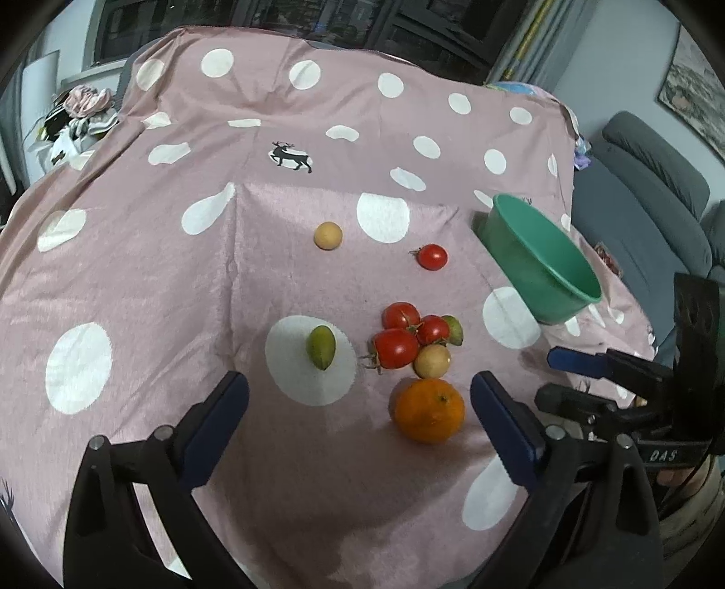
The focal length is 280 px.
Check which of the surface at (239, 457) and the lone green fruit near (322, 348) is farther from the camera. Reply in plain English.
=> I'd go with the lone green fruit near (322, 348).
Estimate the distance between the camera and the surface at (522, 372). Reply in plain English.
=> About 21.6 cm from the camera.
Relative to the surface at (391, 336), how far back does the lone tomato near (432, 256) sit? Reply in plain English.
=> 9.2 cm farther.
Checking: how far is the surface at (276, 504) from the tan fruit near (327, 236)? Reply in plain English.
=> Roughly 21.6 cm.
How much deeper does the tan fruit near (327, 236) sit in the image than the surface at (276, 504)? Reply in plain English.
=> The tan fruit near (327, 236) is farther by 15.1 cm.
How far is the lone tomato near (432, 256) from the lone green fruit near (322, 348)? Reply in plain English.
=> Close to 16.2 cm.
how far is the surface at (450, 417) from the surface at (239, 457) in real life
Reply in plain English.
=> It's about 11.9 cm.
